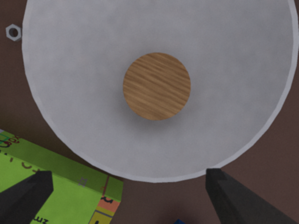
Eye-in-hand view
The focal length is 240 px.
How far must the end effector move forward until its tips are level with the bowl at (216, 56)? Tell me briefly. -> The bowl at (216, 56): 6.5 cm.
The nut at (10, 32): nearer than 8 cm to the end effector's fingertips? -> No.
how far sideways is the bowl at (216, 56) from the tool tip
Tell me briefly. -> Close to 5.7 cm right.
